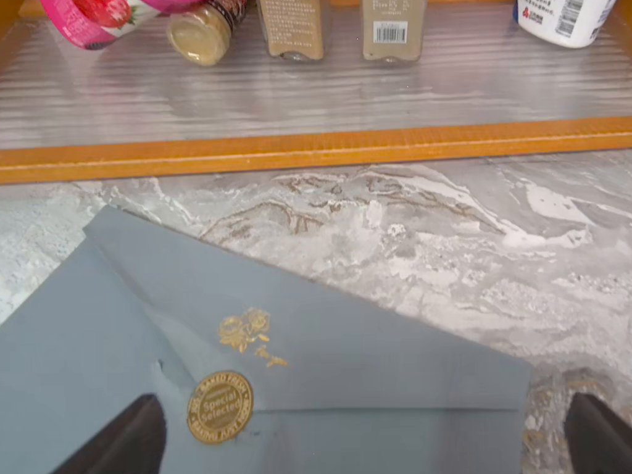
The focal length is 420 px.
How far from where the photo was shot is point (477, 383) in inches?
6.71

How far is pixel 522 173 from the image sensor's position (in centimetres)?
23.2

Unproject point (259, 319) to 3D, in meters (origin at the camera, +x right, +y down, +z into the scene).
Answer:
(-0.024, 0.033, 0.194)

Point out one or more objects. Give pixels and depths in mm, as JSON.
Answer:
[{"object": "grey-blue envelope", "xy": [281, 395], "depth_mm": 175}]

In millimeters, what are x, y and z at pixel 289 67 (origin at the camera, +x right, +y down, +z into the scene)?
(-17, -110, 280)

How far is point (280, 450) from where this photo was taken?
0.165m

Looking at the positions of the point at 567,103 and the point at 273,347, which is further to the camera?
the point at 567,103

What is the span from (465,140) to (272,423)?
15.6 cm

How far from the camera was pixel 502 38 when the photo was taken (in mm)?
280

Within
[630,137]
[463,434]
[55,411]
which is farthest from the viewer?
[630,137]

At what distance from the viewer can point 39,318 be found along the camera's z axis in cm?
20.6

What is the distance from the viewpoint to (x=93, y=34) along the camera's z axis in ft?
0.882

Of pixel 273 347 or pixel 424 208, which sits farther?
pixel 424 208

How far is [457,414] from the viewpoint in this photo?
0.541ft

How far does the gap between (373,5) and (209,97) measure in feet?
0.390

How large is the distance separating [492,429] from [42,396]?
177 mm

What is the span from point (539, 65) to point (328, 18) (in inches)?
5.89

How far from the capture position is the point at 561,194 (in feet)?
0.723
